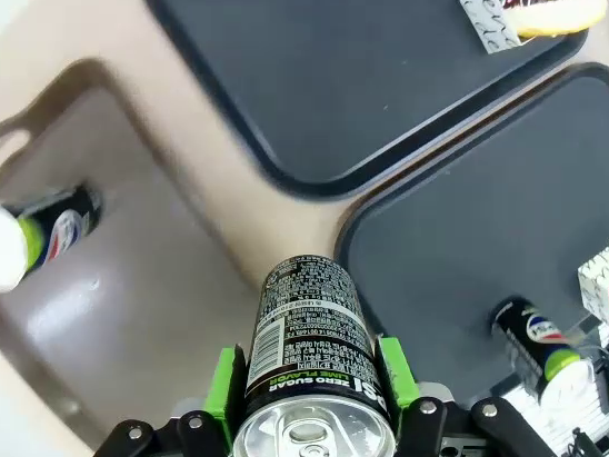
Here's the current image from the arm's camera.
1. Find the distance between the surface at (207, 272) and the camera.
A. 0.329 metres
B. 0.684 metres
A
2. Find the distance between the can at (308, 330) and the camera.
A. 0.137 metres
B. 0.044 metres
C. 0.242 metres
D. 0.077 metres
A
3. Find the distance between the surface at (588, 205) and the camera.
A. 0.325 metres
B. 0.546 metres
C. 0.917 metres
A
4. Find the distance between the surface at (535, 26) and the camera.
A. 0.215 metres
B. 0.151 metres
A
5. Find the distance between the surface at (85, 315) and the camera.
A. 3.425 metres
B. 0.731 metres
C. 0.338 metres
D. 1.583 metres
C
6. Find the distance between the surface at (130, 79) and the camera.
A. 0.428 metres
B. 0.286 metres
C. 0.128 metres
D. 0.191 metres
B
